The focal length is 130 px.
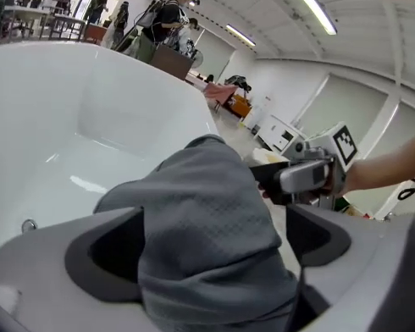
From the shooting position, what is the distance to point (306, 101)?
223.7 centimetres

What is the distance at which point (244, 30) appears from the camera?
2551mm

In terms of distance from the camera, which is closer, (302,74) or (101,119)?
(101,119)

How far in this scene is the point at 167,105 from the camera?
602 mm

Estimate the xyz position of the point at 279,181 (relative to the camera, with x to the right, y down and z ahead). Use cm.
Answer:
(8.6, 2.1, 14.3)

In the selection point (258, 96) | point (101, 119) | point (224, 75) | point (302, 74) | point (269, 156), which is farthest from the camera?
point (224, 75)

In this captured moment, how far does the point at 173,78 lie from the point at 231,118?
3.13 meters

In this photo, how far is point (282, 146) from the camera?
7.166 feet

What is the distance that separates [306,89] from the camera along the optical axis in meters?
2.23

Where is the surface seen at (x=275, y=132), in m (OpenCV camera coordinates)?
(1.423, -0.673, 2.379)

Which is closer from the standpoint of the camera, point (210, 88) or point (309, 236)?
point (309, 236)

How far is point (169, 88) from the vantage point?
1.872 ft

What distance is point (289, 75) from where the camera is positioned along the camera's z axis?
271.0cm

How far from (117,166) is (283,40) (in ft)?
15.28

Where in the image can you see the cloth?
(197, 211)

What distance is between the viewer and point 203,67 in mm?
4335

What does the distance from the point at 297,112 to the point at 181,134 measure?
3.07 meters

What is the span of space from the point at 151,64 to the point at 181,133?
121.9 centimetres
